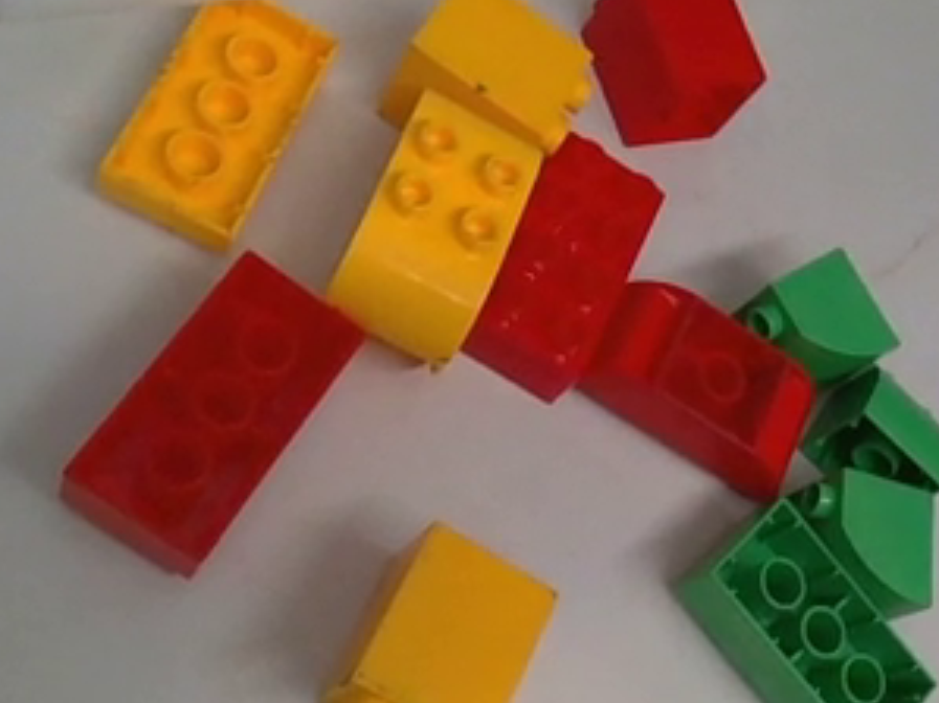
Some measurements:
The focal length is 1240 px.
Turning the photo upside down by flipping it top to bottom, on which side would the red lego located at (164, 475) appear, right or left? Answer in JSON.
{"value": "left"}
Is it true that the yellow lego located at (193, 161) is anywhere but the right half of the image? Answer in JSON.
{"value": "yes"}
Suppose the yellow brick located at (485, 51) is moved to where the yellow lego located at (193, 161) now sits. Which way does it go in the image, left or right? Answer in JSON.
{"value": "left"}
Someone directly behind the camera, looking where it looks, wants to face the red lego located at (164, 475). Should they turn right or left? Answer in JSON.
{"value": "left"}
